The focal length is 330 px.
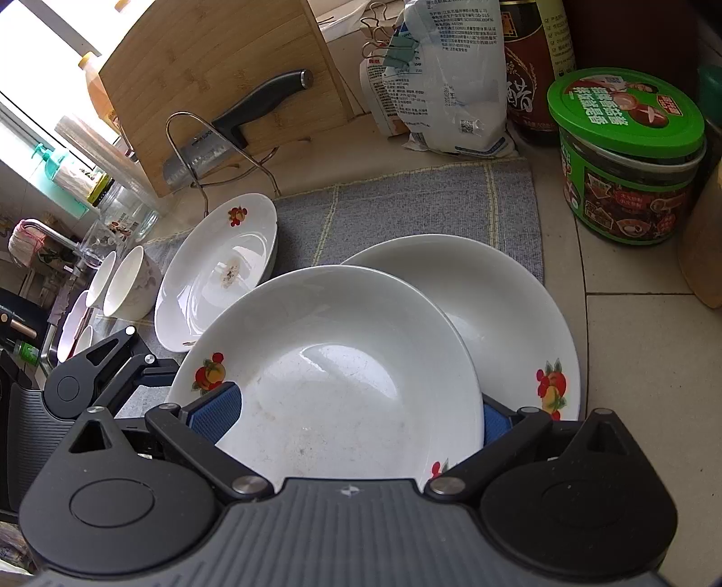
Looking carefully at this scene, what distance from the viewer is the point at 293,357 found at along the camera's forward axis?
0.577ft

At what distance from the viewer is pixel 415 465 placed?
12.6 cm

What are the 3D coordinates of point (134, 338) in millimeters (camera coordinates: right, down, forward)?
(-146, 19, 195)

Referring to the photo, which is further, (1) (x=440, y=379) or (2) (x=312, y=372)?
(2) (x=312, y=372)

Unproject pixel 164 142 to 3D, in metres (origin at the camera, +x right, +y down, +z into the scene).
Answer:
(-0.249, -0.227, 0.361)

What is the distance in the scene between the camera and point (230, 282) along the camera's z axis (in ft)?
1.048

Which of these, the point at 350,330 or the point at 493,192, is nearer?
the point at 350,330

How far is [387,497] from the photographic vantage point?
5.4 cm

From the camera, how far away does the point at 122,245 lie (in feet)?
1.964

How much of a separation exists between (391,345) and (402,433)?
40mm

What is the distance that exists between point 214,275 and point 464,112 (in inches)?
11.42

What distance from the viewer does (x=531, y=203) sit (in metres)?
0.201

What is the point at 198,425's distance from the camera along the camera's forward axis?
98mm

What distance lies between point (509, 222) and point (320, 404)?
0.548ft

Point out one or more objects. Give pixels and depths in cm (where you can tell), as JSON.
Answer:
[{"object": "tan bamboo board", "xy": [217, 68], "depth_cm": 26.2}, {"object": "grey mat", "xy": [406, 212], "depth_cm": 25.3}, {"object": "green-lidded jar", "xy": [627, 154]}]

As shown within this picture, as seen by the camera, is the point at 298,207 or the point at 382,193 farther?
the point at 298,207

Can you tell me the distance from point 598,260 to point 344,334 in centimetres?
16.1

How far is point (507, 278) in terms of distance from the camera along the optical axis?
15.4cm
